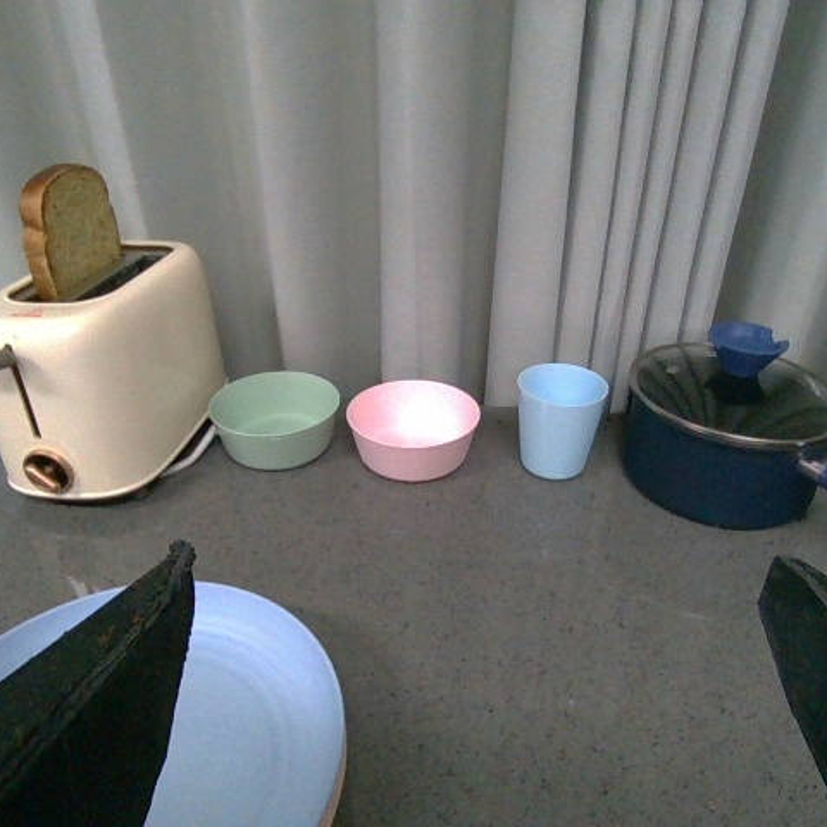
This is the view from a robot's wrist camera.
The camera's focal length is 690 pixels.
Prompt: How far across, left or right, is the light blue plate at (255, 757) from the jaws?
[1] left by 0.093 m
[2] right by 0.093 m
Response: [1] left by 0.093 m

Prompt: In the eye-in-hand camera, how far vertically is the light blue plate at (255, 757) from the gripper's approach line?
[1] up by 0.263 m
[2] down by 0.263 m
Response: [2] down by 0.263 m

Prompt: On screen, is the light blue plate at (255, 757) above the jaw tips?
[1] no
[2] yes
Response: [1] no

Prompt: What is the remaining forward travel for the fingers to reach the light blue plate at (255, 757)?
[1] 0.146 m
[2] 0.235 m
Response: [1] 0.146 m

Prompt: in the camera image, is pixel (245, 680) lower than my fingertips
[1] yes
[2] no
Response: [1] yes

